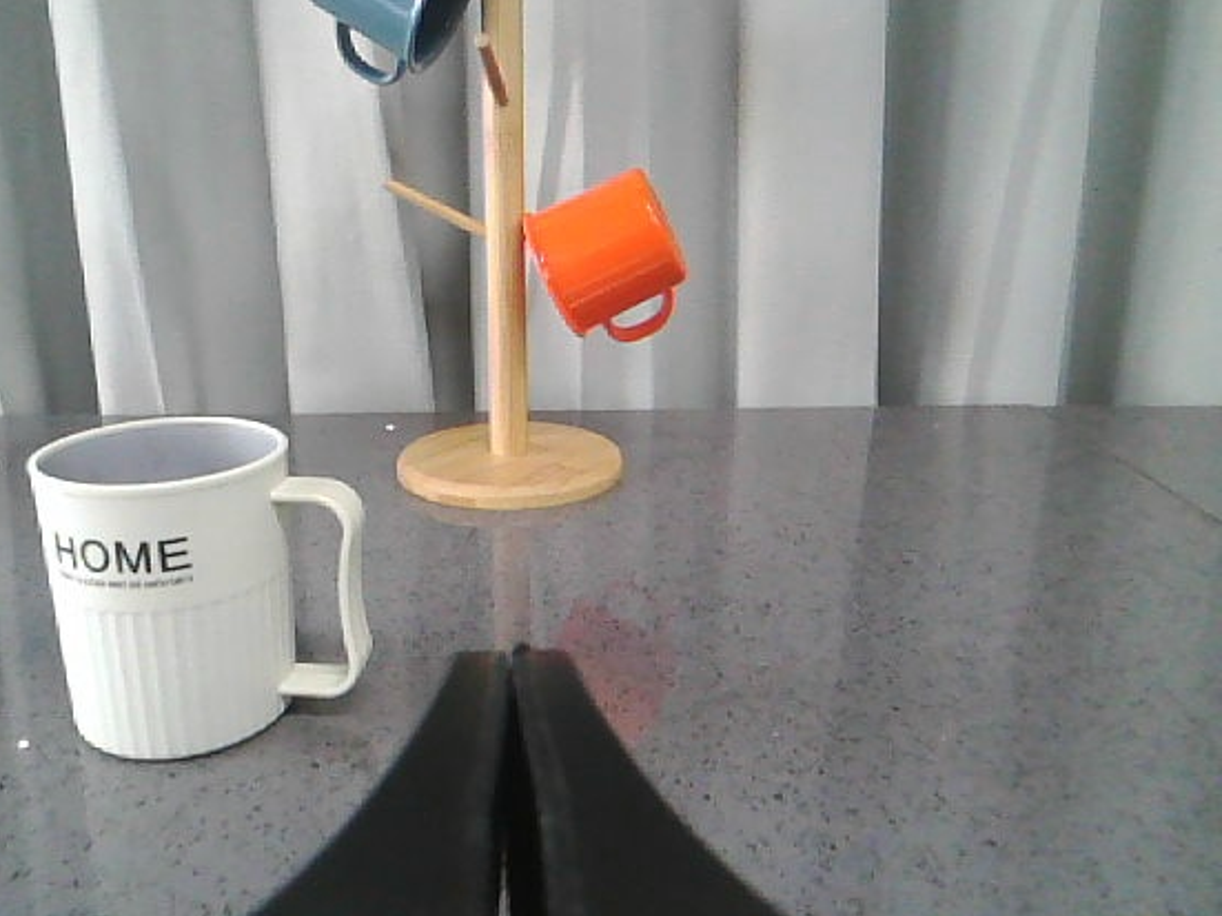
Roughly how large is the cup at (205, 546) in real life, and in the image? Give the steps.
Real size ~ 11.8 cm
Endpoints: (182, 418), (242, 741)
Size in pixels = sqrt((242 - 182)**2 + (741 - 418)**2) = 329 px
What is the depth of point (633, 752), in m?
0.362
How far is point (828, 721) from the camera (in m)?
0.377
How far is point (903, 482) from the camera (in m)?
0.606
